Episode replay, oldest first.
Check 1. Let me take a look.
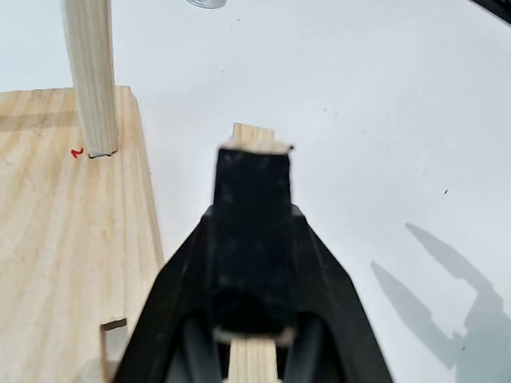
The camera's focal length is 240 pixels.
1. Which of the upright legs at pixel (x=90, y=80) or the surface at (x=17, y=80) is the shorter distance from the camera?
The upright legs at pixel (x=90, y=80)
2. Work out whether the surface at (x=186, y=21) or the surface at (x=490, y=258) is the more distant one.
The surface at (x=186, y=21)
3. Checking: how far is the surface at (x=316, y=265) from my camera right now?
2.6 inches
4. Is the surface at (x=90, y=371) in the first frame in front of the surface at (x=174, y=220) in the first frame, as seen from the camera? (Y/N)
Y
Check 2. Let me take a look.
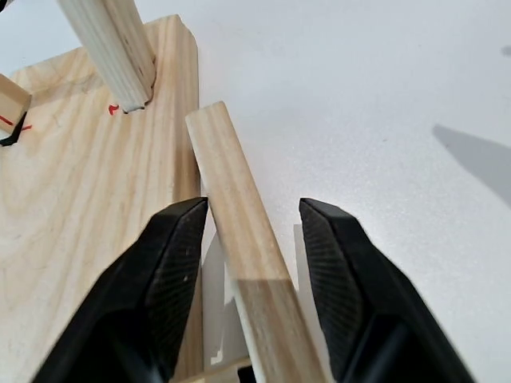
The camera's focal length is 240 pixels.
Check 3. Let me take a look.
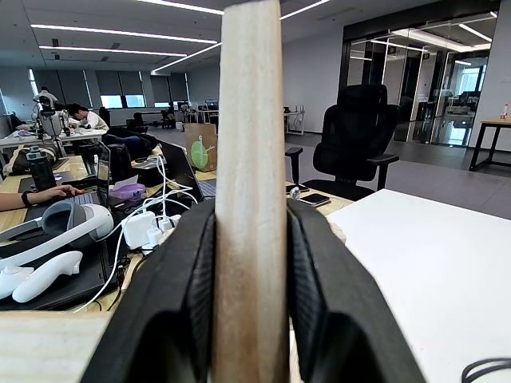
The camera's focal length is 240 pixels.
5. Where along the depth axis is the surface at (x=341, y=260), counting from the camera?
2.4 inches
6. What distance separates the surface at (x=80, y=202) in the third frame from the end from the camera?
5.5 inches
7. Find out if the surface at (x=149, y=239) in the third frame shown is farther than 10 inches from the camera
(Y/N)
Y
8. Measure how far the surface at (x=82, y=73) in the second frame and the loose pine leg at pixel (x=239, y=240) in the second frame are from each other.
6.1 inches
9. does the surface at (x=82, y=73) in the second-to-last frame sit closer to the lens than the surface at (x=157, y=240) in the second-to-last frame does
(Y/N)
N
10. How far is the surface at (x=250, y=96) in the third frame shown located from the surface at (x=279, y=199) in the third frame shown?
1.5 inches
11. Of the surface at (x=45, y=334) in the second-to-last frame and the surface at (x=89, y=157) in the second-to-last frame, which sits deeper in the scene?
The surface at (x=89, y=157) in the second-to-last frame
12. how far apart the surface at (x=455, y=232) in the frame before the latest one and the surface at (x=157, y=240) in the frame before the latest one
4.7 inches
